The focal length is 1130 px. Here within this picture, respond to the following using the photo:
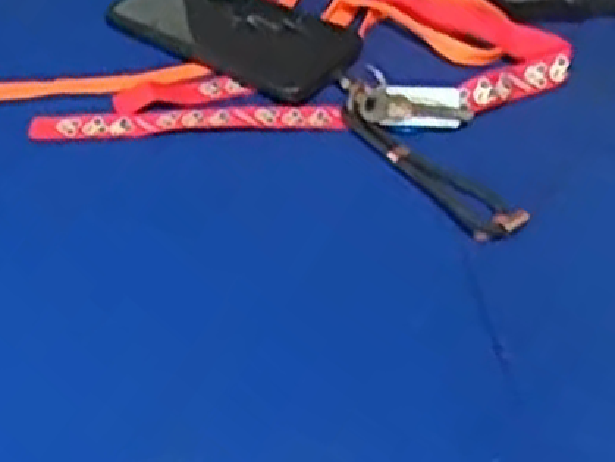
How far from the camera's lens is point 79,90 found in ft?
2.377

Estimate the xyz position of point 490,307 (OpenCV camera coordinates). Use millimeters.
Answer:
(93, 39, 584)

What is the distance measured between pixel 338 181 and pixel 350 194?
0.56 inches

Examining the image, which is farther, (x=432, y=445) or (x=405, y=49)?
(x=405, y=49)

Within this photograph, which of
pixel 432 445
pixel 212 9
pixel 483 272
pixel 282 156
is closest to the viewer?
pixel 432 445

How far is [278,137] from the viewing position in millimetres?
676

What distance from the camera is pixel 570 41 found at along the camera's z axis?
73.5 cm

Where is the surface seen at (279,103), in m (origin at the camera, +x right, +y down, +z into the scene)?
(-0.018, -0.081, 0.713)

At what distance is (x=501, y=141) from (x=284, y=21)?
6.86 inches

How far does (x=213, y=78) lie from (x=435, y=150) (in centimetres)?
15.4

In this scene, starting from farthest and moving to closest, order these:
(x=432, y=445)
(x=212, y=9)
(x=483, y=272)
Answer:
(x=212, y=9)
(x=483, y=272)
(x=432, y=445)

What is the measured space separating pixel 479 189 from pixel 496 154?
3.0cm

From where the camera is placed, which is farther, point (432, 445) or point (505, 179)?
point (505, 179)

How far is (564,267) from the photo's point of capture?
62.9cm

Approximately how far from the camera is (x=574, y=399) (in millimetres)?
565

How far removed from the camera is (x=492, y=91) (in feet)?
2.306

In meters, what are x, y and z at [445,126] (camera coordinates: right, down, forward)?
(0.083, -0.063, 0.687)

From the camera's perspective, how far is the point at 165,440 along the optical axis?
0.524 m

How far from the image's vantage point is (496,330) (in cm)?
57.5

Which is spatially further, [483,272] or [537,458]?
[483,272]

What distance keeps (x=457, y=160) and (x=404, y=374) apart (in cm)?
16.0

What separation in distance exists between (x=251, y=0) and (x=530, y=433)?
0.376 meters

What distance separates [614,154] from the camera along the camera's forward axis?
678 mm
